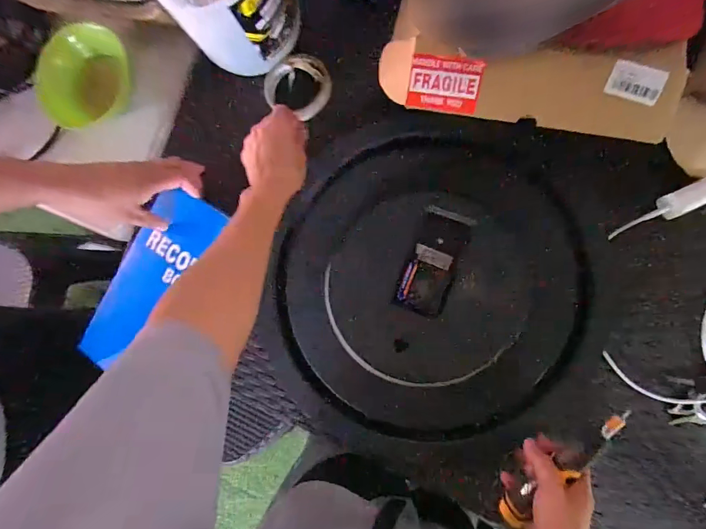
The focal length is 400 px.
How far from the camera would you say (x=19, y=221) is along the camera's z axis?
105.7cm

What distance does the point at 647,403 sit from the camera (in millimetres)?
483

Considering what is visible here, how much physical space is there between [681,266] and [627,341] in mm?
110

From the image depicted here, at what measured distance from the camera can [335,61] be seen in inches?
21.96

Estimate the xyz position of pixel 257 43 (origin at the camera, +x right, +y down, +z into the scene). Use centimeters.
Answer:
(-12.0, -27.6, 51.6)

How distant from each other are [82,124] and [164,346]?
506 millimetres

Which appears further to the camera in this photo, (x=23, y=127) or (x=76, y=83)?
(x=23, y=127)

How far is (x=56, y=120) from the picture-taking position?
0.589m

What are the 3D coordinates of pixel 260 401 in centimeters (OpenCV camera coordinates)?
(-13.1, 19.6, 55.6)

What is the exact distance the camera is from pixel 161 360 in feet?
0.870

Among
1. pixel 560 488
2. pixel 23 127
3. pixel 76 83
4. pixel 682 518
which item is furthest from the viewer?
pixel 23 127

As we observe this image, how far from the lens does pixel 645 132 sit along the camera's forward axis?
16.13 inches

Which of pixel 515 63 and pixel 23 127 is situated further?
pixel 23 127

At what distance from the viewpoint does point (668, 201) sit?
0.470 meters

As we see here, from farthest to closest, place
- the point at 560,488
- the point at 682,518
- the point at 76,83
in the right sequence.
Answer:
the point at 76,83, the point at 682,518, the point at 560,488

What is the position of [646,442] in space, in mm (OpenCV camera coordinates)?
(382, 232, 497)

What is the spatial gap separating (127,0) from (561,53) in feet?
1.882

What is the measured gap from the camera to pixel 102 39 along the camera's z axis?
0.576 m

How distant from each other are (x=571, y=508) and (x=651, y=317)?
25.4 cm

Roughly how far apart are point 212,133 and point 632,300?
623mm

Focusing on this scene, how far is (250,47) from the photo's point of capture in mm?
517

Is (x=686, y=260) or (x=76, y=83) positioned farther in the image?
(x=76, y=83)

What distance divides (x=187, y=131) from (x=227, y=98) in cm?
7.6
